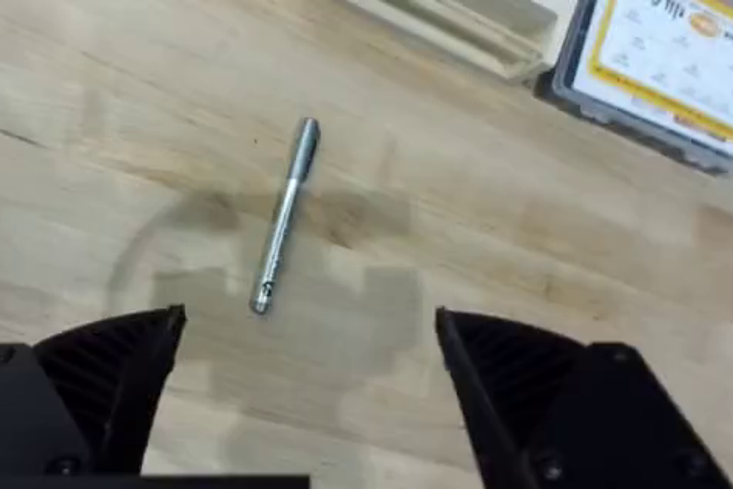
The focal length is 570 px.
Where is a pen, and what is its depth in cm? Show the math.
Pixel: (284, 215)
Opposite edges: (259, 314), (312, 119)
Apparent span = sqrt((312 - 259)^2 + (314 - 119)^2) = 202 px
Actual span: about 14.1 cm
Depth = focal length * actual span / apparent span = 570 * 14.1 / 202 = 39.8 cm
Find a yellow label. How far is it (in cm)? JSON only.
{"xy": [682, 62], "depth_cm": 42.8}
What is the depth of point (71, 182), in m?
0.371
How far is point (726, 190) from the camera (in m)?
0.490
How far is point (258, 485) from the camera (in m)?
0.102
